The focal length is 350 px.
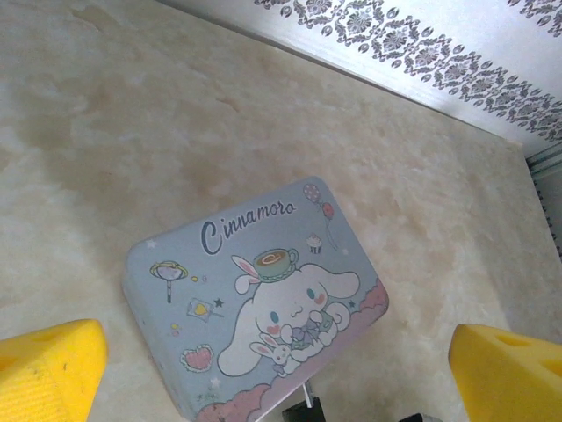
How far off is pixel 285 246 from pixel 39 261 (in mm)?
180

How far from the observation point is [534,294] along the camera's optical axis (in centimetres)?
50.8

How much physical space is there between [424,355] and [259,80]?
36.7 centimetres

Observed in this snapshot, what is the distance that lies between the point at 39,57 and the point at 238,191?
21.3 cm

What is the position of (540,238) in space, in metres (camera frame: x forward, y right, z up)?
(0.575, 0.447, -0.042)

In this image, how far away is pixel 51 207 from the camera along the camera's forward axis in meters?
0.266

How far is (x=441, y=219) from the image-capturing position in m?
0.474

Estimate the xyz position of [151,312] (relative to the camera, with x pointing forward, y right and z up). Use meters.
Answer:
(0.204, -0.073, -0.058)

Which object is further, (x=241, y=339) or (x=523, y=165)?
(x=523, y=165)

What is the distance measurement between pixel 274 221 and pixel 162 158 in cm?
13.4

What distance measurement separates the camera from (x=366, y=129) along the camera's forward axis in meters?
0.472

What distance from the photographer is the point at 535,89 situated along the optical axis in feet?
1.756

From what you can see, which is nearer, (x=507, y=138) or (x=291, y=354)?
(x=291, y=354)

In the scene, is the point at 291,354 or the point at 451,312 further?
the point at 451,312

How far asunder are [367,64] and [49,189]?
42.8 cm

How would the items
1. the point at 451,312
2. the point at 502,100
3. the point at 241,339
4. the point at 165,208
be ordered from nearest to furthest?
the point at 241,339, the point at 165,208, the point at 451,312, the point at 502,100

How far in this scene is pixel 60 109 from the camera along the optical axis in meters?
0.296

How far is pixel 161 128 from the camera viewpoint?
13.11 inches

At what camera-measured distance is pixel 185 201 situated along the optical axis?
317mm

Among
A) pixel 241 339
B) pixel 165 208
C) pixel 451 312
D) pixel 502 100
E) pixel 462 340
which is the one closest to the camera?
pixel 462 340

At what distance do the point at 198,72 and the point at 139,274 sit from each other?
10.08 inches

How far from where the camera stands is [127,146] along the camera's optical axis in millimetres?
311

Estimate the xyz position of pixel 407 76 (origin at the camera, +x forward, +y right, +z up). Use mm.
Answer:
(512, 198, 205)
